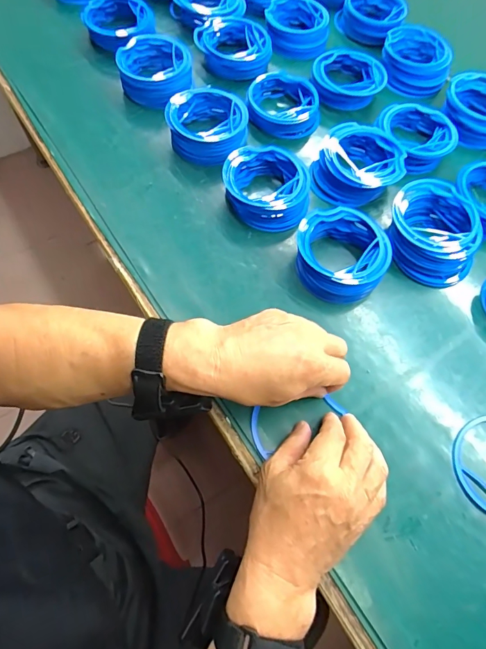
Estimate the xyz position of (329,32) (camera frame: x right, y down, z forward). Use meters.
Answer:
(0.136, -0.459, 0.624)

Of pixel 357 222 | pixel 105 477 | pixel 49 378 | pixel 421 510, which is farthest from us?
pixel 105 477

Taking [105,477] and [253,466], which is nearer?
[253,466]

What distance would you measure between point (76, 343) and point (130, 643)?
0.319m

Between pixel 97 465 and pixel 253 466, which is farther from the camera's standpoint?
pixel 97 465

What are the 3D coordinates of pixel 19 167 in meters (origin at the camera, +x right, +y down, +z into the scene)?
(-0.834, -0.583, 1.479)

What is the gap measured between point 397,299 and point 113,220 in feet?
1.111

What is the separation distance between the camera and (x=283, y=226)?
18.65 inches

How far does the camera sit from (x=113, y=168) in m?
0.495

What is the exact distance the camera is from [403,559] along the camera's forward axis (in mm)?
337

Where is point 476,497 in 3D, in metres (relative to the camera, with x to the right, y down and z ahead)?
(0.212, 0.157, 0.360)

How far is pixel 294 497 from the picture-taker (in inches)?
11.77

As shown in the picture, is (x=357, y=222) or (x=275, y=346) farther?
(x=357, y=222)

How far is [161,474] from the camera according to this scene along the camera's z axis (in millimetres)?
1078

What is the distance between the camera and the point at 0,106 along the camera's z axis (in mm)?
1257

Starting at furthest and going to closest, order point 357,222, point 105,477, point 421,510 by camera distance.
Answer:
point 105,477 → point 357,222 → point 421,510

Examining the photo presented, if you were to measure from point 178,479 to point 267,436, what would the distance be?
0.798 m

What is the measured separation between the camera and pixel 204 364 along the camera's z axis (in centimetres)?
31.0

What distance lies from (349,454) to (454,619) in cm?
15.8

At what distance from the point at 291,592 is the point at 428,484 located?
0.531 ft

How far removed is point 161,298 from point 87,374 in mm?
138

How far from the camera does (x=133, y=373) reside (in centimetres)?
30.9

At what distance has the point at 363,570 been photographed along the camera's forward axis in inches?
13.01
